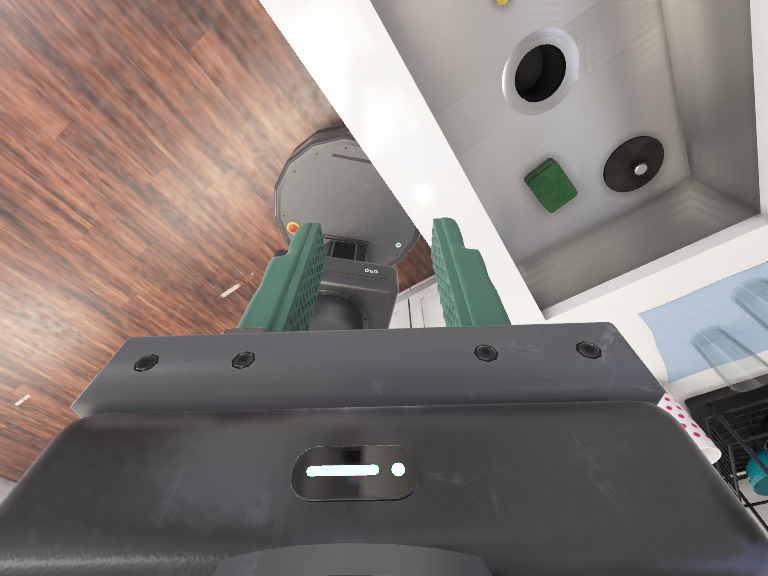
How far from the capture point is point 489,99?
0.640 metres

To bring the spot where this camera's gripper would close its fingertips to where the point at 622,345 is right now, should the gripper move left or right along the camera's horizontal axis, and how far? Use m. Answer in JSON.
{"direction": "right", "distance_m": 0.052}

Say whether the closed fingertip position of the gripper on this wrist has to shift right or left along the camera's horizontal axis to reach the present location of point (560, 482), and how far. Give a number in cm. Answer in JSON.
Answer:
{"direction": "right", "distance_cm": 2.8}

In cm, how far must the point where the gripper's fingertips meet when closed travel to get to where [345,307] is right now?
51.2

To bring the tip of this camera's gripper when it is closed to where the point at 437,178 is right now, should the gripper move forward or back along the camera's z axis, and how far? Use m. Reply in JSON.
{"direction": "forward", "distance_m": 0.360}

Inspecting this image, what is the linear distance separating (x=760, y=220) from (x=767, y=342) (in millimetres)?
318

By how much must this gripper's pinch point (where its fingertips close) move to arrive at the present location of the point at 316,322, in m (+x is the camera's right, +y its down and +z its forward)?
(-0.117, 0.084, 0.457)

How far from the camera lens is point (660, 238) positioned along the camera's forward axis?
0.671m

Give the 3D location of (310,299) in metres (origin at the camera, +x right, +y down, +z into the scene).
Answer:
(-0.028, 0.004, 0.133)

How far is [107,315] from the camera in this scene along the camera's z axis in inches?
74.28

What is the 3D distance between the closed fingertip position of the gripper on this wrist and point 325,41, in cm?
38.6

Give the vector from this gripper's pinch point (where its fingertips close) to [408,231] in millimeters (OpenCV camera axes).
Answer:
(95, -190, 1148)

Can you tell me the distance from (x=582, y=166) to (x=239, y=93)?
117.1 centimetres

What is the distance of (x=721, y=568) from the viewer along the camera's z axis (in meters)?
0.042

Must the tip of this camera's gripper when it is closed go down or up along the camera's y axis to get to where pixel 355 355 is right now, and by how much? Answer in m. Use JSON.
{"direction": "down", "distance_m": 0.037}

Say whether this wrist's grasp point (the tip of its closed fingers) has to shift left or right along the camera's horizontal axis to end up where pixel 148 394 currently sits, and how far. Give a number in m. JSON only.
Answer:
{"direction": "left", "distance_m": 0.042}

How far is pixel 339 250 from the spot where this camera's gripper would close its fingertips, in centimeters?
111.8

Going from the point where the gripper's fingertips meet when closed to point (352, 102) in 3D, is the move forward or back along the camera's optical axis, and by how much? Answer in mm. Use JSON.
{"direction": "forward", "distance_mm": 300}

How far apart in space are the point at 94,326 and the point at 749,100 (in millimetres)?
2615

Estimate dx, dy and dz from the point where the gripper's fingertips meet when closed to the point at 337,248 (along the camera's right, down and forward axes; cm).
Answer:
(-16.7, -12.2, 110.9)
